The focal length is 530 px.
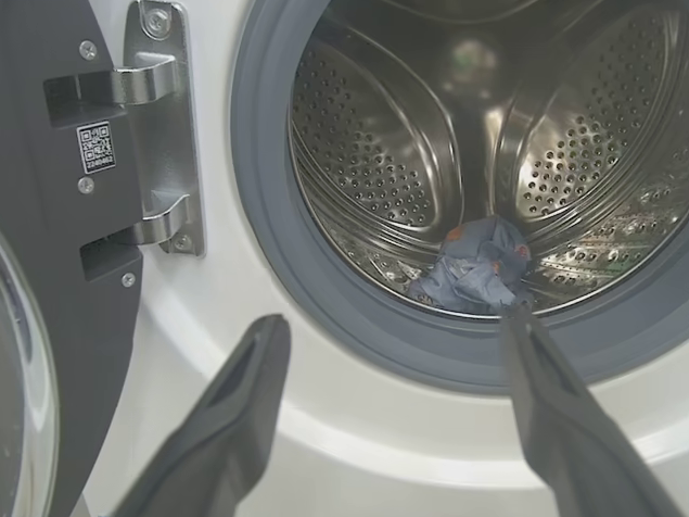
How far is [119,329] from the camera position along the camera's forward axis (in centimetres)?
28.8

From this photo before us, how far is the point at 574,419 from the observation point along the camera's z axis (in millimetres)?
73

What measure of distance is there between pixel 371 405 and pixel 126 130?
0.24 m

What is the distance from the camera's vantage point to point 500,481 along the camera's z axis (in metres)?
0.40

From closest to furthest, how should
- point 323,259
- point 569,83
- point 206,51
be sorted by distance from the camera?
1. point 206,51
2. point 323,259
3. point 569,83

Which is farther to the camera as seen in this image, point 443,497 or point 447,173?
point 447,173

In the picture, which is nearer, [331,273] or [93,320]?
[93,320]

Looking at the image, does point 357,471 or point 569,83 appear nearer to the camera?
point 357,471

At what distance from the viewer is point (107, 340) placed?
0.28 meters

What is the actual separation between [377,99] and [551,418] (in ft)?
1.80

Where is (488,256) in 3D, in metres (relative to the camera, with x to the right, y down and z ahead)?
(0.127, -0.001, 0.465)

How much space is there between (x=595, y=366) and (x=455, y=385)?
3.74 inches

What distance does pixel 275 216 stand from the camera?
0.31 meters

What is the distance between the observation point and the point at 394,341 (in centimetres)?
36.2

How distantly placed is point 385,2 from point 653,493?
1.780ft

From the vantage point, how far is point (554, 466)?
0.07 m

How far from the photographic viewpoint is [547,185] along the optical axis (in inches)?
23.19

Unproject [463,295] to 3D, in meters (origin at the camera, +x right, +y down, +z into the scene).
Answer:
(0.099, 0.031, 0.439)

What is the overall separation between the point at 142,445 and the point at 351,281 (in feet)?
0.62

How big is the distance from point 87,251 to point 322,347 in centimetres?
15.6

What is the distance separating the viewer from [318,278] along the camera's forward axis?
0.34 metres

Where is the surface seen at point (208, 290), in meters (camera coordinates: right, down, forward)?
(-0.083, 0.019, 0.345)

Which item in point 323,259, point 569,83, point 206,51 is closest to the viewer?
point 206,51
